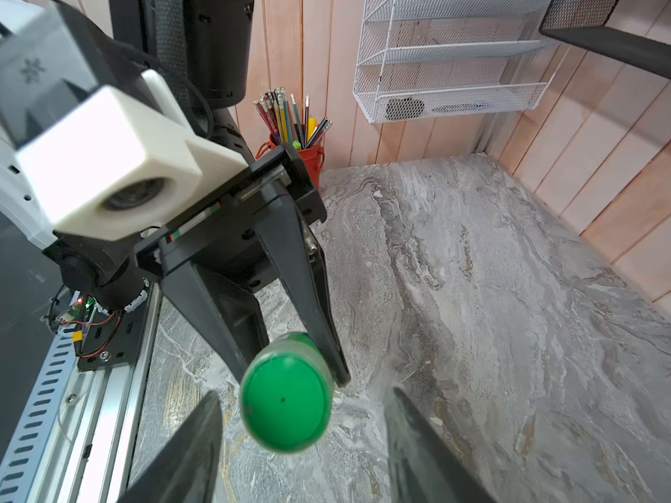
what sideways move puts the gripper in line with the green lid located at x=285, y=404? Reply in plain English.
0.007 meters left.

